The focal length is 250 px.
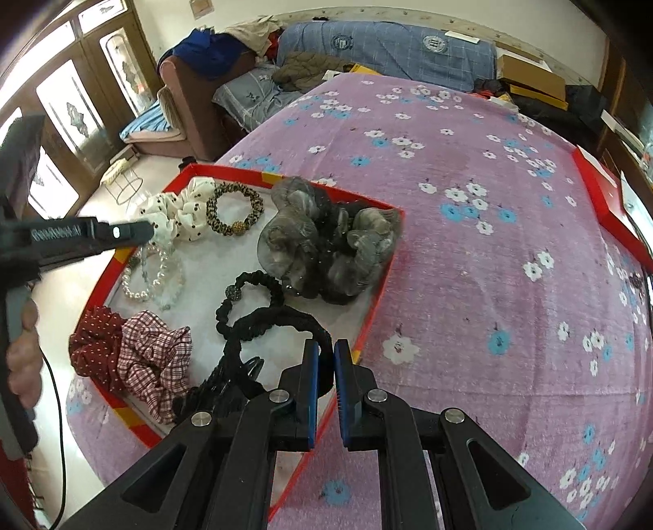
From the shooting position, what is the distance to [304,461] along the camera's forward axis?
0.419 feet

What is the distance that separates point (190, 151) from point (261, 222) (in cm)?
193.6

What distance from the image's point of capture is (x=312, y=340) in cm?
11.8

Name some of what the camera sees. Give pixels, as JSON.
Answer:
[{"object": "black band", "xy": [277, 321]}]

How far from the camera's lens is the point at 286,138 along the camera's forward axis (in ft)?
1.051

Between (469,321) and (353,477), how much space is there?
0.499ft

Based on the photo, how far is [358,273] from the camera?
154 mm

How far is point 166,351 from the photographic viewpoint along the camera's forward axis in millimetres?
153

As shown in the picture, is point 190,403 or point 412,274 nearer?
point 190,403

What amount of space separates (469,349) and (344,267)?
0.122 metres

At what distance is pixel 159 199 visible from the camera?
0.688 ft

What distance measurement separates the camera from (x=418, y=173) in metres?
0.265

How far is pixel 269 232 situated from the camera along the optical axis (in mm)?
175

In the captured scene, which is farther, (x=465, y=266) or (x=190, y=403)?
(x=465, y=266)

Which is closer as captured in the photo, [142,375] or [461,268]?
[142,375]

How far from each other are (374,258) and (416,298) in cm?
6.6

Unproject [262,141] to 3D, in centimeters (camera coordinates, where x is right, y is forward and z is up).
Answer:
(-8.8, 32.0, 20.5)

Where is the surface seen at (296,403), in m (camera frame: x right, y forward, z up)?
(-0.009, 0.077, -0.041)
